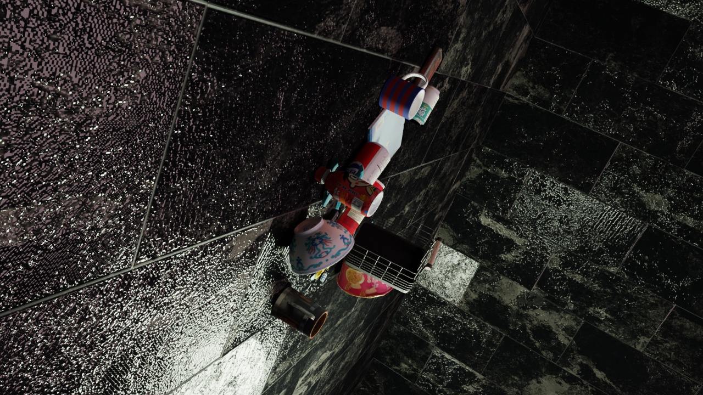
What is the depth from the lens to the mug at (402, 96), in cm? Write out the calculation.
Edge pixels: (418, 73), (399, 115)
True size parallel to the image plane ~ 10.5 cm
Size in pixels = sqrt((418 - 399)**2 + (115 - 73)**2) = 46 px
Focal length ~ 500 px
Depth = focal length * true size / size in pixels = 500 * 10.5 / 46 = 114.1 cm
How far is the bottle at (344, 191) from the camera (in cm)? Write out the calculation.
Edge pixels: (316, 170), (378, 206)
True size parallel to the image plane ~ 14.2 cm
Size in pixels = sqrt((378 - 316)**2 + (206 - 170)**2) = 72 px
Depth = focal length * true size / size in pixels = 500 * 14.2 / 72 = 98.6 cm
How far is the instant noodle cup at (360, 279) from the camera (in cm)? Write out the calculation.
Edge pixels: (341, 265), (391, 290)
True size parallel to the image plane ~ 16.6 cm
Size in pixels = sqrt((391 - 341)**2 + (290 - 265)**2) = 56 px
Depth = focal length * true size / size in pixels = 500 * 16.6 / 56 = 148.2 cm
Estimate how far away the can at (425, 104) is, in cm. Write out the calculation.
Edge pixels: (435, 87), (417, 123)
True size parallel to the image plane ~ 10.6 cm
Size in pixels = sqrt((435 - 417)**2 + (123 - 87)**2) = 40 px
Depth = focal length * true size / size in pixels = 500 * 10.6 / 40 = 132.5 cm
